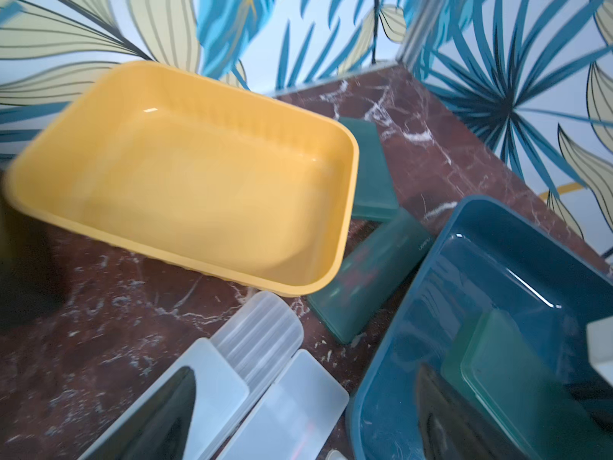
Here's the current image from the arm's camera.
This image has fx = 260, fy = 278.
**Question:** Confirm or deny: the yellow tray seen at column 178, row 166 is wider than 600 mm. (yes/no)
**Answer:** no

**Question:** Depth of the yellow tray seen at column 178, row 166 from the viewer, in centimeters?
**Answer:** The depth is 37.1 cm.

